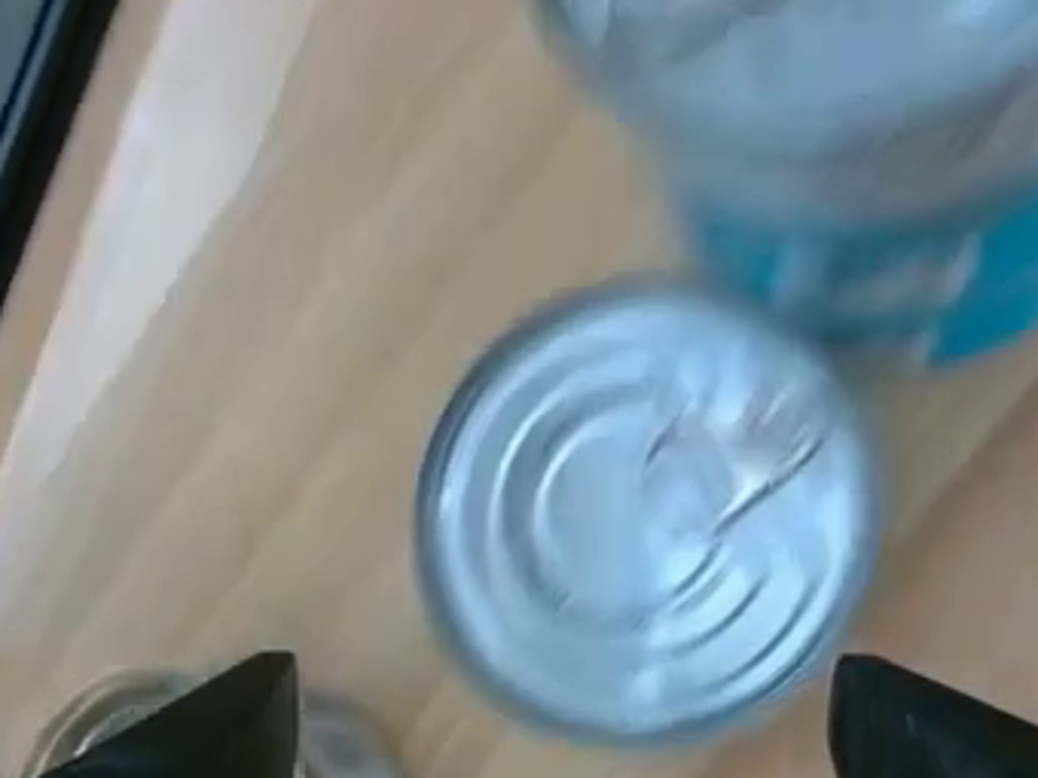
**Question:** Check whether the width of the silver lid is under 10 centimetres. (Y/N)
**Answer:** Y

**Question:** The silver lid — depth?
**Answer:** Roughly 16.5 centimetres.

